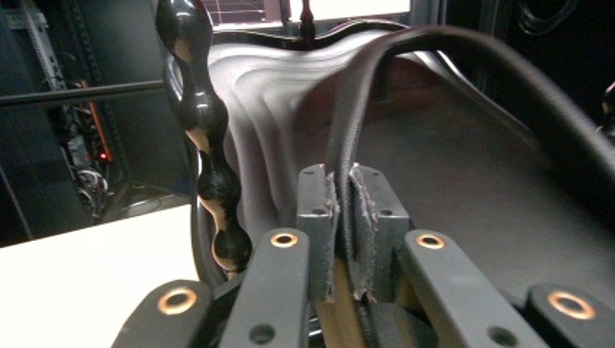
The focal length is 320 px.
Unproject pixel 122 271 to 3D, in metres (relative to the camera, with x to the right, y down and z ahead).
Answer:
(-0.206, 0.109, 0.348)

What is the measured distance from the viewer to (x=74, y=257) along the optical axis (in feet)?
1.244

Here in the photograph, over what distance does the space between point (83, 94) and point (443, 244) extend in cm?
110.9

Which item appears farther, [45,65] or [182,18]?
[45,65]

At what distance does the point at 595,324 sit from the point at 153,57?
1.678 m

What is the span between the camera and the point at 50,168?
118.0 cm

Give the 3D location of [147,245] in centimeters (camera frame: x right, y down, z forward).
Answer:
(-19.9, 8.8, 38.8)

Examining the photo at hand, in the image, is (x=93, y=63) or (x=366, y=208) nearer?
(x=366, y=208)

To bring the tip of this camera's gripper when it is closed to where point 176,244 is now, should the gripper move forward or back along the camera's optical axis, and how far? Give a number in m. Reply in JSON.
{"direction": "forward", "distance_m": 0.274}

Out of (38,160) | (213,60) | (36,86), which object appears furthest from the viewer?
(36,86)

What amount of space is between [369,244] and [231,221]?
0.193 ft

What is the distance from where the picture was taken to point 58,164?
1.206 metres

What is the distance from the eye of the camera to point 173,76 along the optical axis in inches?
10.13

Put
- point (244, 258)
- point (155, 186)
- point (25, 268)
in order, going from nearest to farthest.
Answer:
point (244, 258) < point (25, 268) < point (155, 186)

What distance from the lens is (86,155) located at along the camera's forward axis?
1.625 metres

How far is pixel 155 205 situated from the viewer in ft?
5.505

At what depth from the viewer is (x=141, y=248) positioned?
0.385m

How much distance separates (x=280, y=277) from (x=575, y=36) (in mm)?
1577

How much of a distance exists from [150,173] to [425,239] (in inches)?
74.68

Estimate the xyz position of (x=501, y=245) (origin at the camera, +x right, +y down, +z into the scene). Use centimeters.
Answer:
(10.3, 3.8, 16.7)

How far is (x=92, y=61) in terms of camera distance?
1.578m

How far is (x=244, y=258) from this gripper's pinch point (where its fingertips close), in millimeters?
40

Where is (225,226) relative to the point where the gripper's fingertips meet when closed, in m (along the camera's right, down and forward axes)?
(-0.040, 0.012, 0.003)

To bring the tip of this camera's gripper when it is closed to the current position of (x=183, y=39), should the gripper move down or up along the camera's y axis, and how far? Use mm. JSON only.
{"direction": "up", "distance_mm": 48}

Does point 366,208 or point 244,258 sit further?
point 244,258

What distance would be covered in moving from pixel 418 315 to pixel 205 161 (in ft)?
0.283

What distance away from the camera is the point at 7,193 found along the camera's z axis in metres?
1.052
